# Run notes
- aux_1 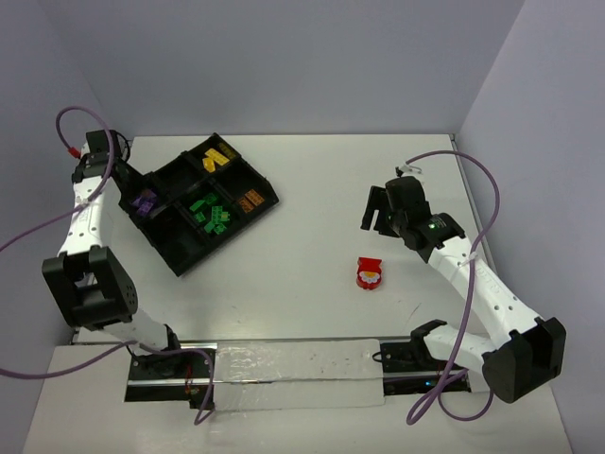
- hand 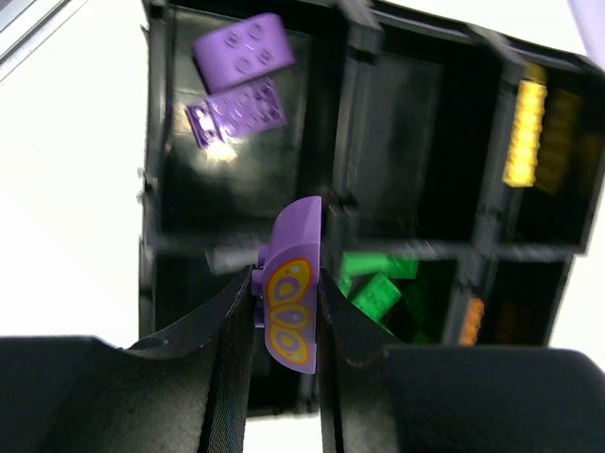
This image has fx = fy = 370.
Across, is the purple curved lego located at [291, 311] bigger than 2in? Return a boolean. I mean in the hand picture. False
